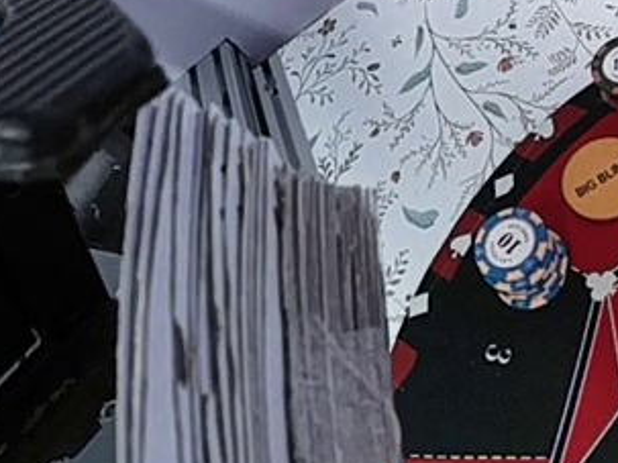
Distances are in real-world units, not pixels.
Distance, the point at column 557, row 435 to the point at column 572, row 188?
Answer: 13.1 cm
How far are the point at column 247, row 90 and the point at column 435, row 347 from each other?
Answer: 32.7 cm
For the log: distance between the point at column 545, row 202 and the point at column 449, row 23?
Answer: 17.2 cm
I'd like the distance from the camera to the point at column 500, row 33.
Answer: 43.9 cm
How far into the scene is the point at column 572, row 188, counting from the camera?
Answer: 35.3 cm
